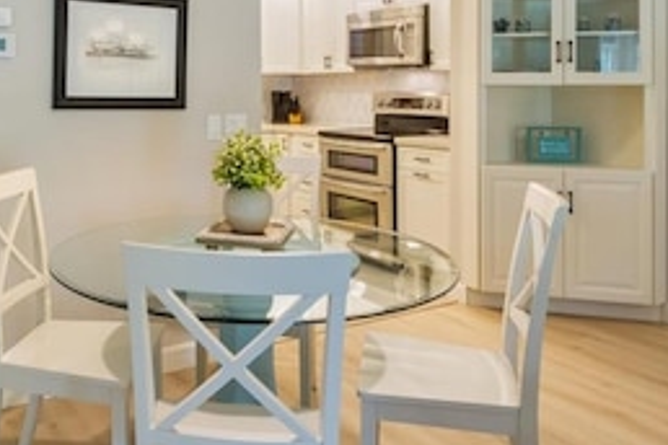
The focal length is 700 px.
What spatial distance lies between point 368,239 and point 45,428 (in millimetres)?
1312

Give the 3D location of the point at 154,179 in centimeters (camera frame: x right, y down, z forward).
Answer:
(-77, -19, 288)

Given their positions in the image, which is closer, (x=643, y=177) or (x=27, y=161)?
(x=27, y=161)

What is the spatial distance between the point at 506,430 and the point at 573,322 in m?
2.34

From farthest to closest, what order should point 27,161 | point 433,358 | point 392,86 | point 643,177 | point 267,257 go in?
point 392,86
point 643,177
point 27,161
point 433,358
point 267,257

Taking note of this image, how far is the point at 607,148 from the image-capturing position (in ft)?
13.8

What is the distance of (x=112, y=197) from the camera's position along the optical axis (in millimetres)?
2780

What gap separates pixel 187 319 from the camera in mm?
1326

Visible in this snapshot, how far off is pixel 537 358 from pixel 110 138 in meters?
1.76

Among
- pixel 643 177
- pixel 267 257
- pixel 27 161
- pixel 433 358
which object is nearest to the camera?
pixel 267 257

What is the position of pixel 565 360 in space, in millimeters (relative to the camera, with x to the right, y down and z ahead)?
(968, 577, 3447)

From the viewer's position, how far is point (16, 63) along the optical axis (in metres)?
2.43

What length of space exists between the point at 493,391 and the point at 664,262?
8.06 ft

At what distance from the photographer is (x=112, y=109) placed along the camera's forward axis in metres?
2.71

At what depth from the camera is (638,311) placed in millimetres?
4100

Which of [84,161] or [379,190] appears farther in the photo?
[379,190]

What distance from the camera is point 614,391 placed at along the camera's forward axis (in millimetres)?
3146

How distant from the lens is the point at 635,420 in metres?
2.91

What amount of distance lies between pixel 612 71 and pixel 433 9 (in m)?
1.07

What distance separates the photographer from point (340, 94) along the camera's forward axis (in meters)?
5.56

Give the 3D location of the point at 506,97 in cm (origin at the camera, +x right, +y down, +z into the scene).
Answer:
(93, -73, 415)

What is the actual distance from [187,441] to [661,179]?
3267 millimetres

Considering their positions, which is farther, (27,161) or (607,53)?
(607,53)
